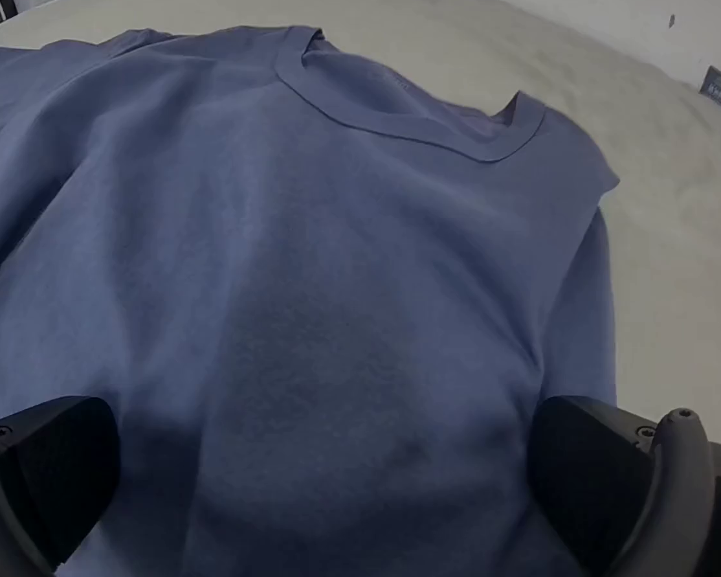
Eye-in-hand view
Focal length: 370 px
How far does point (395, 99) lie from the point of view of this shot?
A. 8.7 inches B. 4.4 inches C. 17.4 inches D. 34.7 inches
A
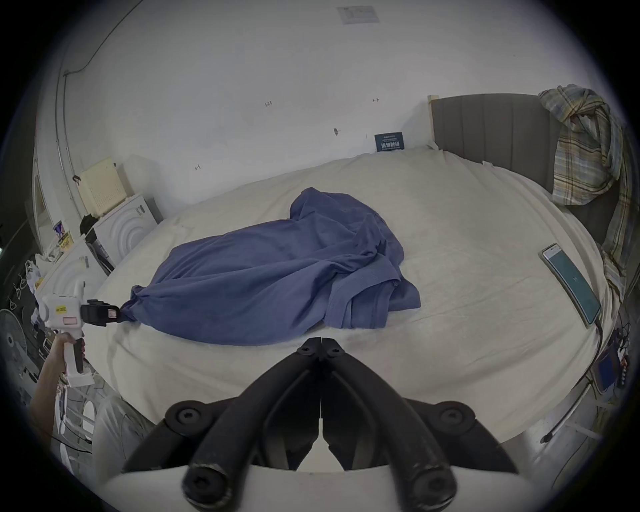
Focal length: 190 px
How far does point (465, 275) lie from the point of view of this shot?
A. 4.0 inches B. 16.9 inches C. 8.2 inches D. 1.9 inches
C
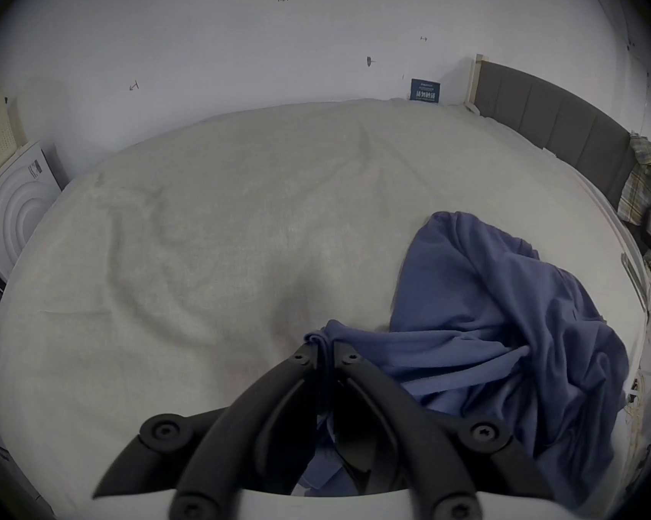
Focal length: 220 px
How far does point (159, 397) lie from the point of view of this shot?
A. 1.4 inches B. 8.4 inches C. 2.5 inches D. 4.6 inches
D
